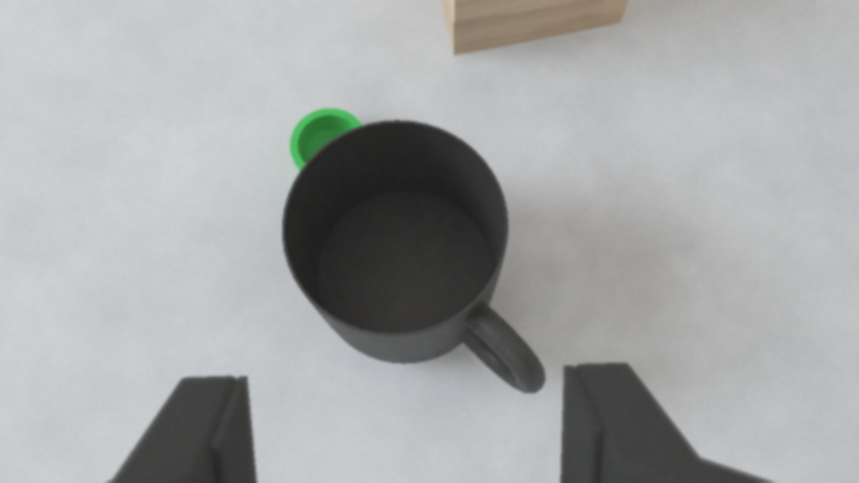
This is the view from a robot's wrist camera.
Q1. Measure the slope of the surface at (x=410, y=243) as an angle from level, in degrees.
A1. 0

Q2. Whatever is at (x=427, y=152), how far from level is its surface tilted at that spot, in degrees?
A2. 89

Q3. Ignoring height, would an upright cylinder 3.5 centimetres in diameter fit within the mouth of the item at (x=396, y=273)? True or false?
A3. true

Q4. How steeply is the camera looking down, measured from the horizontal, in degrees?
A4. 74

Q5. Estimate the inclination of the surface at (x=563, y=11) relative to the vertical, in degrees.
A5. 0

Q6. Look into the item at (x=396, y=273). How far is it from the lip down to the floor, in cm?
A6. 6.5

